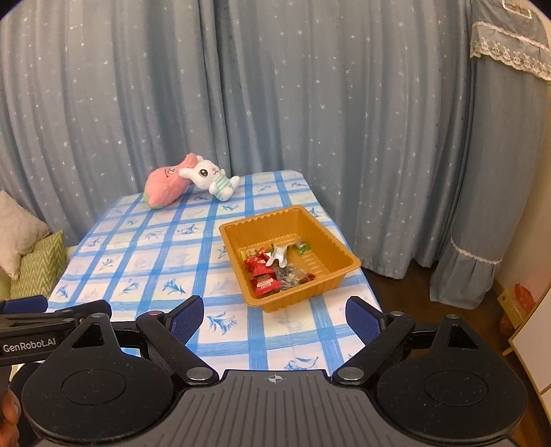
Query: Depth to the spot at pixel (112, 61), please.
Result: It's roughly 71 centimeters from the lens.
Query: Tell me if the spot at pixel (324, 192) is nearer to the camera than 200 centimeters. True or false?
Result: true
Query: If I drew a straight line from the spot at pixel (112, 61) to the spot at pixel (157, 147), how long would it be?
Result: The distance is about 46 centimeters.
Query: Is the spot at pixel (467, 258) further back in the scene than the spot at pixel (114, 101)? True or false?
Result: true
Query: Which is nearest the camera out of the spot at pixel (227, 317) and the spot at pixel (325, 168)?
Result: It's the spot at pixel (227, 317).
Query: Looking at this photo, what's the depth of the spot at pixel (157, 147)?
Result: Maybe 99 centimeters.
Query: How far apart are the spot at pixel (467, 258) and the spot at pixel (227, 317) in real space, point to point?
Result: It's about 126 centimeters.
